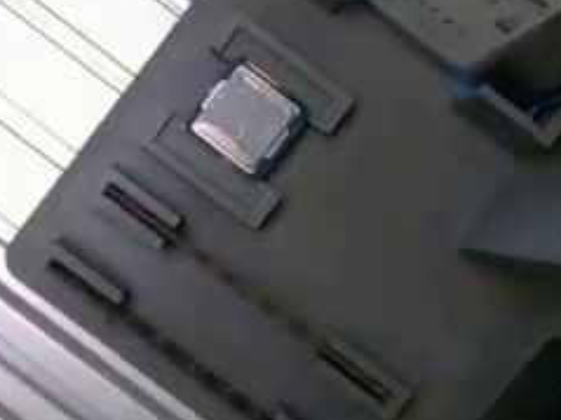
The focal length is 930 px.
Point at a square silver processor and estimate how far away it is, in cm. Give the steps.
Location: (245, 118)
Opposite edges: (212, 89), (281, 150)
Size in the image = sqrt((281 - 212)**2 + (150 - 89)**2) = 92 px
True size ~ 3.5 cm
Distance from the camera = focal length * true size / size in the image = 930 * 3.5 / 92 = 35.4 cm
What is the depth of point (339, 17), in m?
0.370
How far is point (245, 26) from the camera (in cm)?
36.1
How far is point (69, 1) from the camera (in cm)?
37.7
